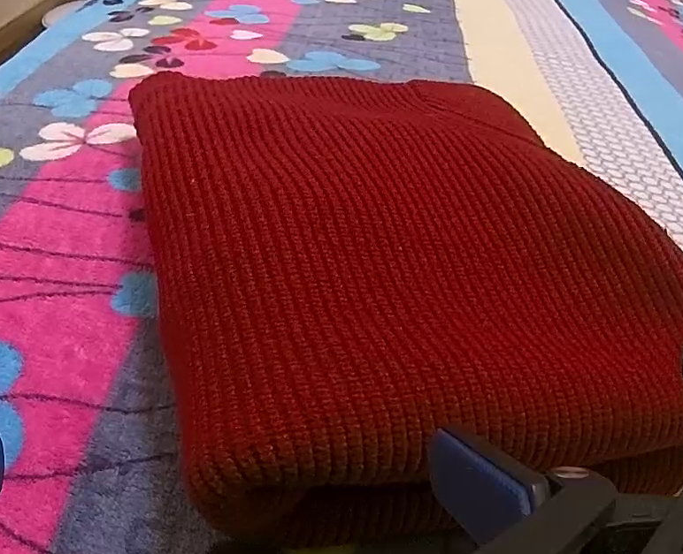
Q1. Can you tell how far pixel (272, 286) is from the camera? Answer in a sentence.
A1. The z-distance from the camera to pixel (272, 286) is 22.7 cm.

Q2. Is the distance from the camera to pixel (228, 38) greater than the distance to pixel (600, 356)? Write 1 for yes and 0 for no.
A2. 1

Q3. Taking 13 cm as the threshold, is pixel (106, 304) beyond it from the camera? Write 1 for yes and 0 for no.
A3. 1

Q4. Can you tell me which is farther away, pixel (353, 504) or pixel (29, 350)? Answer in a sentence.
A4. Between pixel (353, 504) and pixel (29, 350), the one lying at greater depth is pixel (29, 350).

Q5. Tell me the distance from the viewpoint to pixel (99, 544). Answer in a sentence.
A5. The distance between the lens and pixel (99, 544) is 21.9 cm.

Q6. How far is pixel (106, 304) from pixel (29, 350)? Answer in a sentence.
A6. The direct distance between pixel (106, 304) and pixel (29, 350) works out to 4.7 cm.

